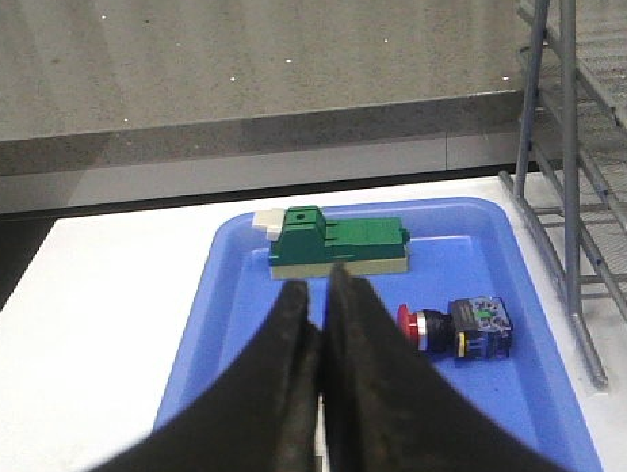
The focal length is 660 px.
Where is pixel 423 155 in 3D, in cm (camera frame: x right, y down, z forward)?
(11.5, -8.4, 68.8)

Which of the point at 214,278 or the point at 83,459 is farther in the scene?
the point at 214,278

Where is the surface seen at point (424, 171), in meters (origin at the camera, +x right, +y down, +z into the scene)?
(0.118, -0.068, 0.700)

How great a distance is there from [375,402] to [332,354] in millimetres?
31

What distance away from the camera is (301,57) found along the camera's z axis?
0.790 m

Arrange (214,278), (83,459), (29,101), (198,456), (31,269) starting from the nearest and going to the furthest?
(198,456), (83,459), (214,278), (31,269), (29,101)

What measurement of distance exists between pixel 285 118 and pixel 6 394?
1.114 ft

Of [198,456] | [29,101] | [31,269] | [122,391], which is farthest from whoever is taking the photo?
[29,101]

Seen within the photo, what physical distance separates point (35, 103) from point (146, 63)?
14.8 cm

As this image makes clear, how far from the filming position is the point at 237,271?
0.591 m

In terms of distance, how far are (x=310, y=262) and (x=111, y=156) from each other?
0.258 metres

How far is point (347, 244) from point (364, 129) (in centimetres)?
15.8

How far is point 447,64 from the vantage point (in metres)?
0.716

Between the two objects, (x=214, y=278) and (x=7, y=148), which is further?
(x=7, y=148)

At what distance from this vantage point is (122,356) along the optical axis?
21.00 inches

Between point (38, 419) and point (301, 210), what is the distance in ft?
0.828

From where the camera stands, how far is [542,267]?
1.820 ft

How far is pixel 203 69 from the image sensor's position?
79.0cm

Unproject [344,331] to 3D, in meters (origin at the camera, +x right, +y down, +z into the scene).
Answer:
(0.005, 0.014, 0.100)

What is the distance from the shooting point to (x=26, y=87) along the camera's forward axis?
801 mm

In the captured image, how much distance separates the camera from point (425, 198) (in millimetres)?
668

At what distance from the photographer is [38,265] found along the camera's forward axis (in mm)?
651

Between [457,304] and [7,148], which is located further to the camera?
[7,148]
